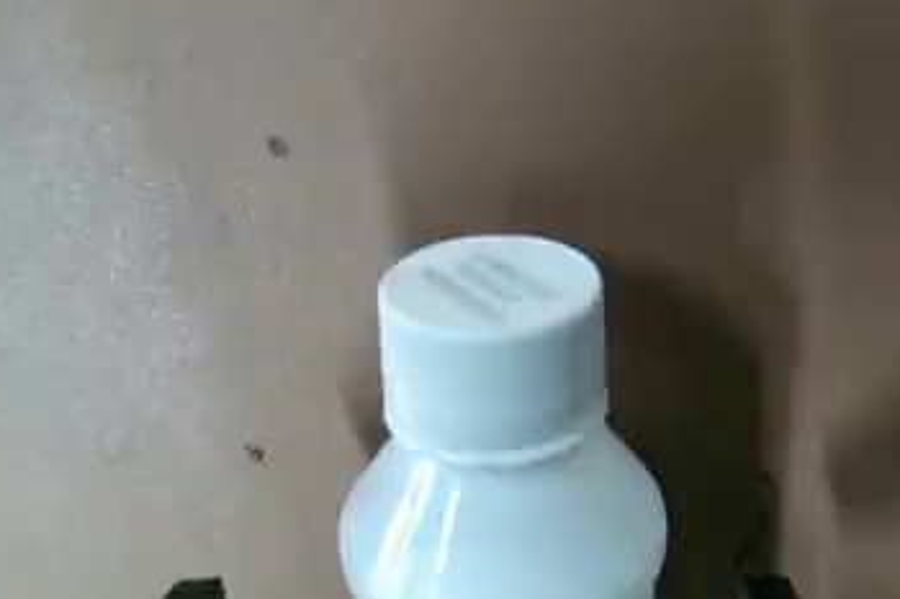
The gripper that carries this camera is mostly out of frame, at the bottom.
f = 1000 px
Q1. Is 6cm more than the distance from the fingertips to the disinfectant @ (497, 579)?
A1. yes

